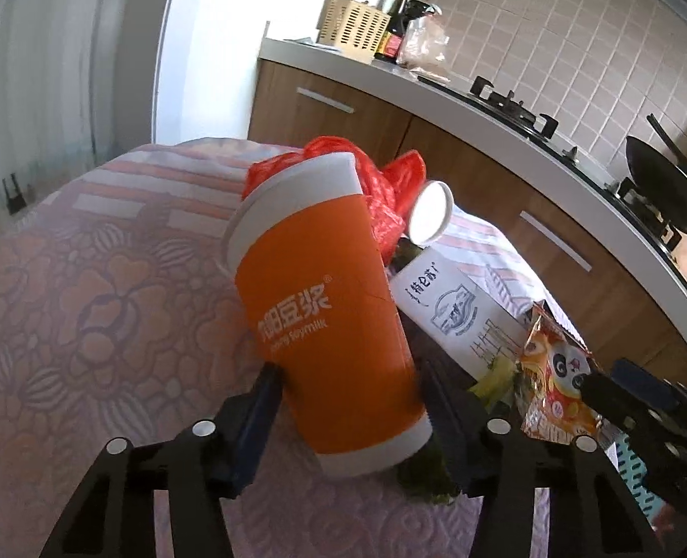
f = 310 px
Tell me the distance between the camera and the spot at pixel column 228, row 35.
around 450 mm
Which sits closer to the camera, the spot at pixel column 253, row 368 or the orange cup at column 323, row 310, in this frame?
the orange cup at column 323, row 310
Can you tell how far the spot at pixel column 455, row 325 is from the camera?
around 169 mm
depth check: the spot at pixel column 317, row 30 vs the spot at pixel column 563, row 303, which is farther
the spot at pixel column 317, row 30
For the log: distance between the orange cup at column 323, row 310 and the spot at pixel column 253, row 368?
around 71 mm
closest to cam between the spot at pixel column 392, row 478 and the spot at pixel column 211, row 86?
the spot at pixel column 392, row 478
